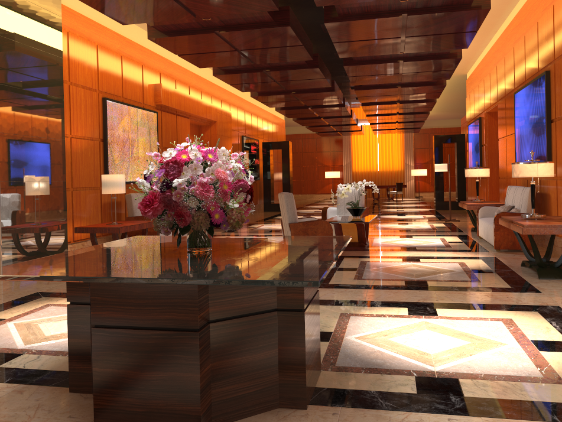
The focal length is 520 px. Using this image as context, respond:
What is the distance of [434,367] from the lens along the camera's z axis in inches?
125

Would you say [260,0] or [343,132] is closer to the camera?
[260,0]

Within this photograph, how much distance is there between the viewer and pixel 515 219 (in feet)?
20.3

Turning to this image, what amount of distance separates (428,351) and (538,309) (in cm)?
157

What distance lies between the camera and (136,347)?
2368mm

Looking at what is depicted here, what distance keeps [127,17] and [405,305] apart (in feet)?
16.2

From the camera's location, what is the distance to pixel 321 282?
6.79 feet

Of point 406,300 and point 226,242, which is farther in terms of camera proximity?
point 406,300

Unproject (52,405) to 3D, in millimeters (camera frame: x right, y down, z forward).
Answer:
(-1177, 1003, 2747)

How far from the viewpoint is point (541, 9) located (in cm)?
772

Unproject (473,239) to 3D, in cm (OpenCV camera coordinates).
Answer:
(342, 50, 940)

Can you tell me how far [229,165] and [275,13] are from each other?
499 centimetres

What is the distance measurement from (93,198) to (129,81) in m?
2.49

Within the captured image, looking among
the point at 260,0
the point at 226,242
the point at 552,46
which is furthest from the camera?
the point at 552,46

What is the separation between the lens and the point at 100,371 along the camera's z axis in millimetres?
2413

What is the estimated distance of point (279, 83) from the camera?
1171 cm

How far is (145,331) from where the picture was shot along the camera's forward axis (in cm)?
235

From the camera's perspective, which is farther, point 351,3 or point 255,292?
point 351,3

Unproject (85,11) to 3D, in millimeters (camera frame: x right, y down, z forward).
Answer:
(-3142, -3202, 8232)

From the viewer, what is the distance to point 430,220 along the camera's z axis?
13.4 meters

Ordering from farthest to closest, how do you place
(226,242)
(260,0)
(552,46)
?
(552,46), (260,0), (226,242)

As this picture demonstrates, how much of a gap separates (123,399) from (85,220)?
20.7 feet

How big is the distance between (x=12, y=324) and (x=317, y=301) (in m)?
2.78
